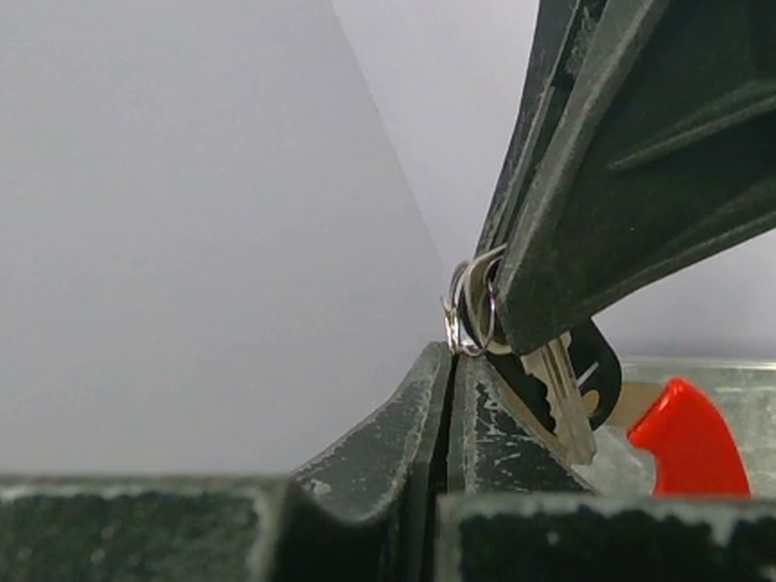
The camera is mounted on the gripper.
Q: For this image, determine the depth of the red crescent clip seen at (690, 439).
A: The depth is 17.2 cm.
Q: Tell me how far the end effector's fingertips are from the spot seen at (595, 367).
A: About 2.1 cm.
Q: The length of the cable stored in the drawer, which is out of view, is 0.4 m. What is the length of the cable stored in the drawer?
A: The cable stored in the drawer is 0.4 m long.
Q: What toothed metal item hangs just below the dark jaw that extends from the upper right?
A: A key.
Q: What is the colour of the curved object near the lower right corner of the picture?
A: The curved object near the lower right corner is red.
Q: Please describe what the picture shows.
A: The picture shows worn, dark gripper jaws meeting around a metal ring with a key and a black tag-like item attached, against a plain pale background with a bright curved object at the lower right.
